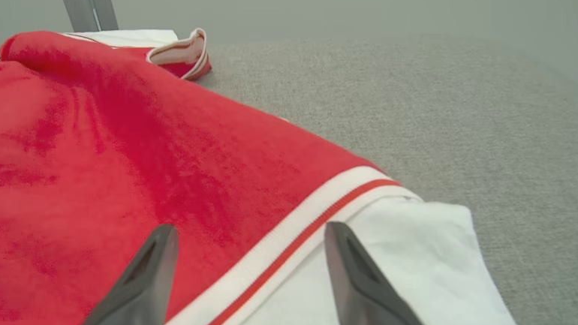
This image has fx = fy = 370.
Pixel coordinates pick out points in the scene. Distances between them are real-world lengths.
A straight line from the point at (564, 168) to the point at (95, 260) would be twenty-five centimetres long.
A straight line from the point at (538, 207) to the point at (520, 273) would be five centimetres long.
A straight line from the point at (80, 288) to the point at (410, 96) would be twenty-four centimetres long.
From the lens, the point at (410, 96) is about twenty-seven centimetres away.
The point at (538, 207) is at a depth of twenty centimetres.
